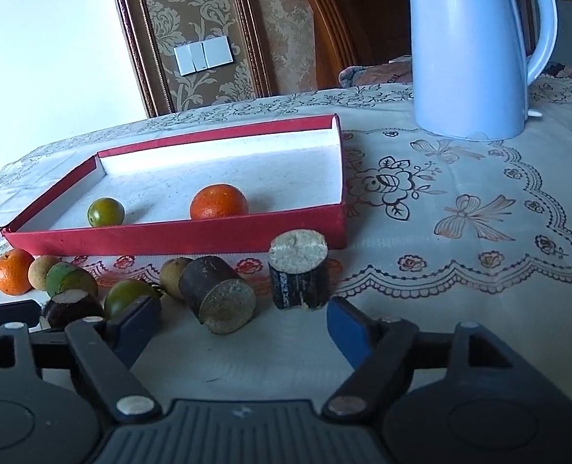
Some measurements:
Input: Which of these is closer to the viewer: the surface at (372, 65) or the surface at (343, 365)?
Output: surface at (343, 365)
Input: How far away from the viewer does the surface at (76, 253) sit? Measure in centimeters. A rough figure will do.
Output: 27
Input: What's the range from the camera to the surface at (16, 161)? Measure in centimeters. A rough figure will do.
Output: 70
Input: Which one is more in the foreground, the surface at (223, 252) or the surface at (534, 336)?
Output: surface at (534, 336)
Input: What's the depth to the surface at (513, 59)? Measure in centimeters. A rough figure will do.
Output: 31
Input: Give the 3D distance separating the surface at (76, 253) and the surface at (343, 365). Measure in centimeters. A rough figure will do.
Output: 24
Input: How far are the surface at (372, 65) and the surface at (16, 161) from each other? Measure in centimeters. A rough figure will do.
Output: 121
